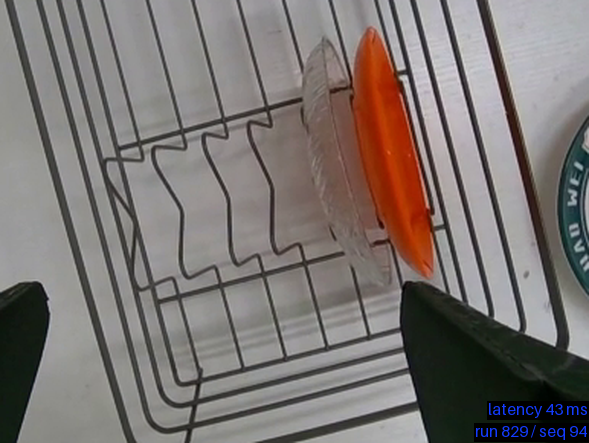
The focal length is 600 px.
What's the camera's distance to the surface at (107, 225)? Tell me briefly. The surface at (107, 225) lies at roughly 422 millimeters from the camera.
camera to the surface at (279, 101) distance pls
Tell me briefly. Along the camera's viewing axis, the surface at (279, 101) is 431 millimeters out.
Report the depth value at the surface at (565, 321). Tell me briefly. The z-distance from the camera to the surface at (565, 321) is 449 millimeters.
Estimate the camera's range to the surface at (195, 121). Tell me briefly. In camera coordinates, the surface at (195, 121) has a depth of 426 millimeters.
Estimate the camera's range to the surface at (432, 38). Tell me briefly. The surface at (432, 38) sits 441 millimeters from the camera.
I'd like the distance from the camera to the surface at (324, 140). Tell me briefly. The surface at (324, 140) sits 308 millimeters from the camera.
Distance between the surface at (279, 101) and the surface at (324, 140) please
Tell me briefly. The surface at (279, 101) and the surface at (324, 140) sit about 134 millimeters from each other.
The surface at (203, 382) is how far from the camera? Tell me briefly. In camera coordinates, the surface at (203, 382) has a depth of 428 millimeters.
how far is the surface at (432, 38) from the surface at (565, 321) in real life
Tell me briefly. Between the surface at (565, 321) and the surface at (432, 38), the distance is 226 millimeters.
